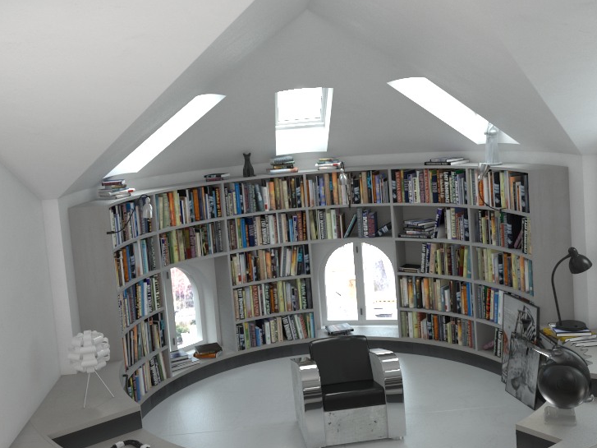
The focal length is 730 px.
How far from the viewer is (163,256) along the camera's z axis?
7.28 metres

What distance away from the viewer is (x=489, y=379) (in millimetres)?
7221

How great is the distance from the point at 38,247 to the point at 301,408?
2495 mm

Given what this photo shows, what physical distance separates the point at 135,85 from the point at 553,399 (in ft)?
11.0

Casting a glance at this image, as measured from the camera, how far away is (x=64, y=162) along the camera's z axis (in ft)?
16.7

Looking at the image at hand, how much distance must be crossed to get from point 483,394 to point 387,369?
53.4 inches

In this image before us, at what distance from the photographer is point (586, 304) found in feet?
20.8

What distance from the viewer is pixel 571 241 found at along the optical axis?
6.49 metres

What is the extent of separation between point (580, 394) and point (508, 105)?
2165 millimetres

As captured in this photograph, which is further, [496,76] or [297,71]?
[297,71]

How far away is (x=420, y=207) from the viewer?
317 inches

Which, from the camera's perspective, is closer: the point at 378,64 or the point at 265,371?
the point at 378,64

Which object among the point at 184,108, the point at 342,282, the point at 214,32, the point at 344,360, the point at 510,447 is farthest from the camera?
the point at 342,282

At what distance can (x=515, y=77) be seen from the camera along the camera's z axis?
4.66 m

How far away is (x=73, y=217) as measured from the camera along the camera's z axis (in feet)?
20.2

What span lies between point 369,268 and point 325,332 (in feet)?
80.9

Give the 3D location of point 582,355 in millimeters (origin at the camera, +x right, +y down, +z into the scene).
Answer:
(1863, 859, 4921)

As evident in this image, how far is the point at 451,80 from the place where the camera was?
5.85 m

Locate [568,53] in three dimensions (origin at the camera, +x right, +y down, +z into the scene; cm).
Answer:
(156, -99, 423)

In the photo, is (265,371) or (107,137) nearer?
(107,137)

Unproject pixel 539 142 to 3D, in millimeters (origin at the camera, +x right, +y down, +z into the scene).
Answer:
(2131, -724, 6521)

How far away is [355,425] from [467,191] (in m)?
2.63

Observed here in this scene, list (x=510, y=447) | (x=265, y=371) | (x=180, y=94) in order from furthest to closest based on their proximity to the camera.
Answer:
(x=265, y=371) → (x=510, y=447) → (x=180, y=94)
